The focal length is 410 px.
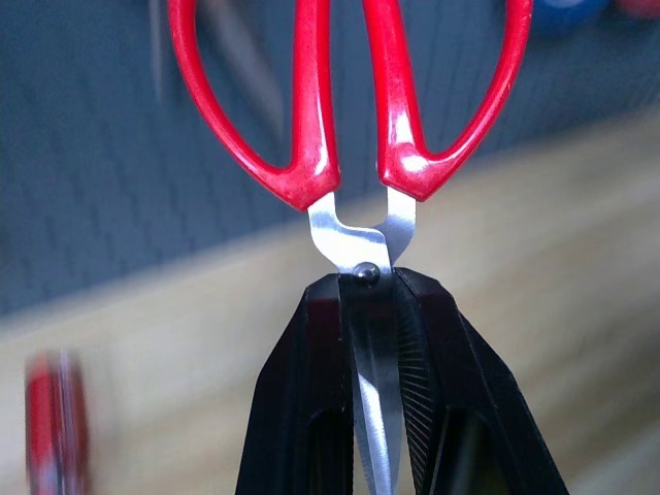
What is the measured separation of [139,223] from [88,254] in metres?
0.04

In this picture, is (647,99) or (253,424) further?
(647,99)

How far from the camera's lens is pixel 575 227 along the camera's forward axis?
0.995ft

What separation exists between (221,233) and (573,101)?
13.62 inches

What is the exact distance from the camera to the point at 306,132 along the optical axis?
89 mm

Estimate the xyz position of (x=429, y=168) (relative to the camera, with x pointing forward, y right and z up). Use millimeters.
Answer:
(91, 22, 18)

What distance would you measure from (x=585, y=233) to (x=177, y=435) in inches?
11.89

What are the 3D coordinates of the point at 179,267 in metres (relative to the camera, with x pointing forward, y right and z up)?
(0.283, -0.104, -0.012)

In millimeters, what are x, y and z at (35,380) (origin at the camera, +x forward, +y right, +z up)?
(224, -163, -72)

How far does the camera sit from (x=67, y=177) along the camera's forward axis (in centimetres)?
23.5

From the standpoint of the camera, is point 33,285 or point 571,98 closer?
point 33,285

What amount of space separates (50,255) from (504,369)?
286 mm

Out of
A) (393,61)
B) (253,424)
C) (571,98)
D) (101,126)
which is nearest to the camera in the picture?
(253,424)

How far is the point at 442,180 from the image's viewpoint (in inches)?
3.65

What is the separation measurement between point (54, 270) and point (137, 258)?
0.05 metres

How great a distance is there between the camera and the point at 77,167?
0.23 m

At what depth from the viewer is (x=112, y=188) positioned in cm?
25.1

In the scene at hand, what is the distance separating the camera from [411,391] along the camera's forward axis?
0.246 feet

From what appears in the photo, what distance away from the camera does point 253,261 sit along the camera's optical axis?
11.29 inches

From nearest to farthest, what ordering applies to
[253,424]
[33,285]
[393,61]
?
1. [253,424]
2. [393,61]
3. [33,285]

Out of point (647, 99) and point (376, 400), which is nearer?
point (376, 400)

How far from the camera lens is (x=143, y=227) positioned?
0.904 feet
